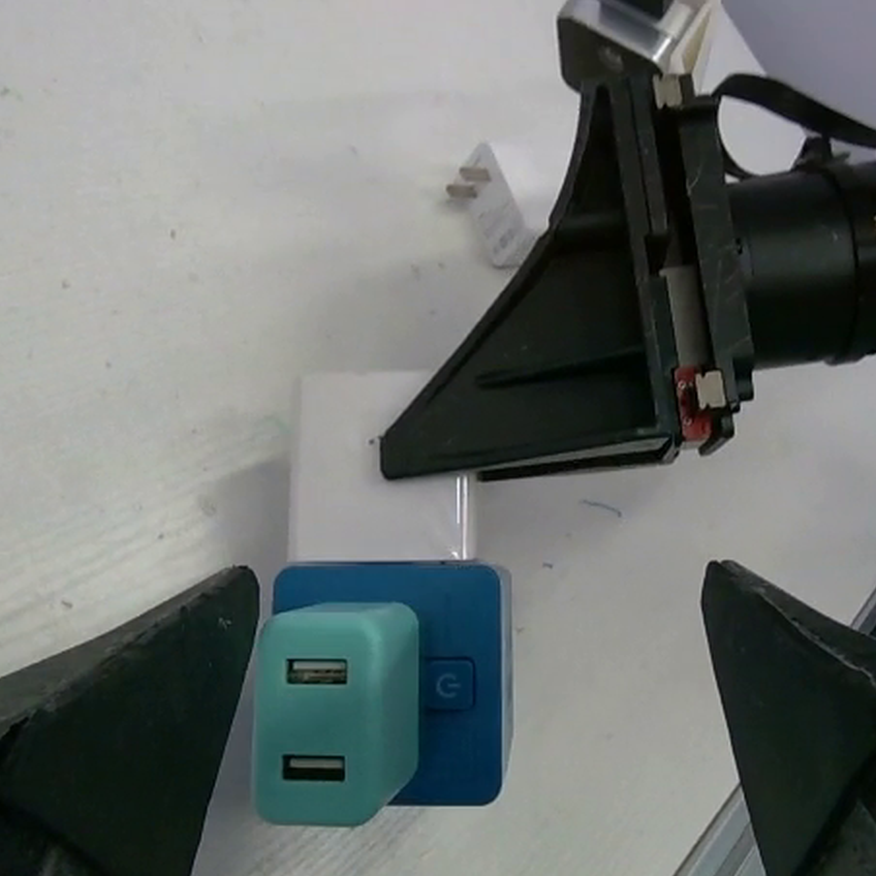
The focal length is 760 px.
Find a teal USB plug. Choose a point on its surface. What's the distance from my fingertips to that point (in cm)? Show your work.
Where the fingertips would meet: at (482, 577), depth ≈ 14.8 cm
Teal USB plug: at (338, 692), depth ≈ 14.7 cm
Forward = object depth − fingertip depth = 14.7 − 14.8 = -0.1 cm
Right of the fingertips ≈ -2.8 cm
Down from the fingertips ≈ 2.3 cm
Straight-line distance = √(forward² + right² + down²) = √((-0.1)² + (-2.8)² + 2.3²) = 3.6 cm
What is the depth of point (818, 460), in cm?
46.1
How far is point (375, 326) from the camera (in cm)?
31.1
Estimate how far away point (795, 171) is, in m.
0.21
